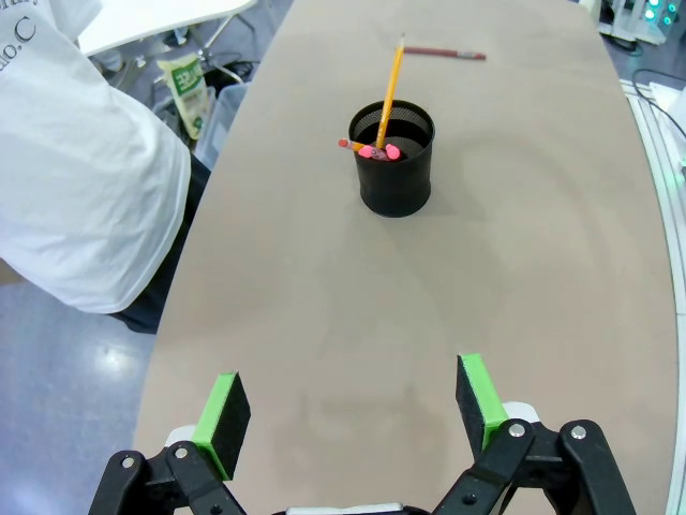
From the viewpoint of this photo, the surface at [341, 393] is 366 mm away.
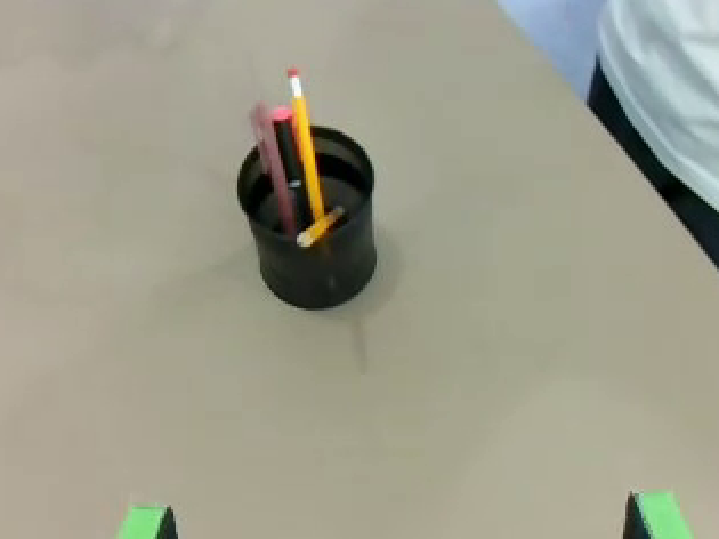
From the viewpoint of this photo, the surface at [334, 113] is 639 mm away.
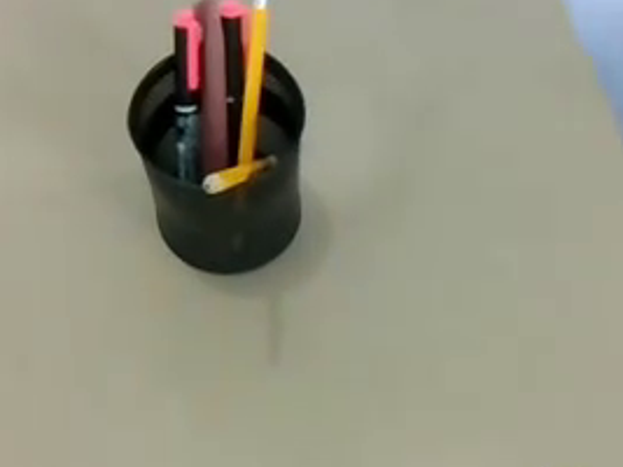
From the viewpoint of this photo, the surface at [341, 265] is 465 mm away.
